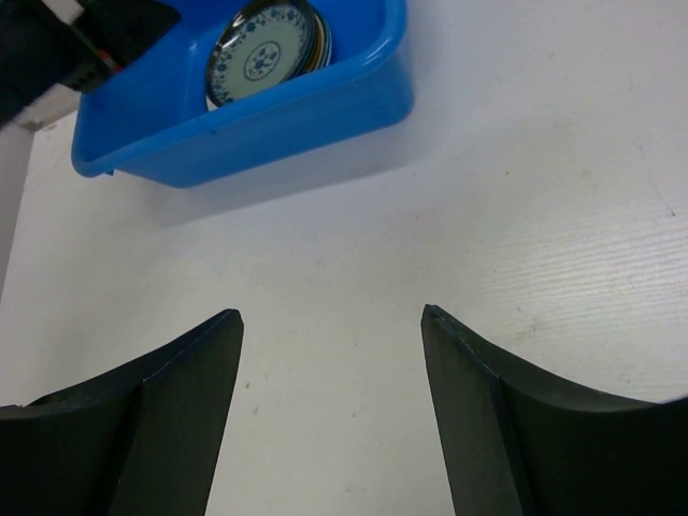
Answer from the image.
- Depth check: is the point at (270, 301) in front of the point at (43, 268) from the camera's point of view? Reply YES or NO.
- YES
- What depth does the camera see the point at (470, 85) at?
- The picture puts the point at (470, 85) at a depth of 40.8 cm.
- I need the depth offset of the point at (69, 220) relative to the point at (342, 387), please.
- In this image, the point at (69, 220) is behind the point at (342, 387) by roughly 27.8 cm.
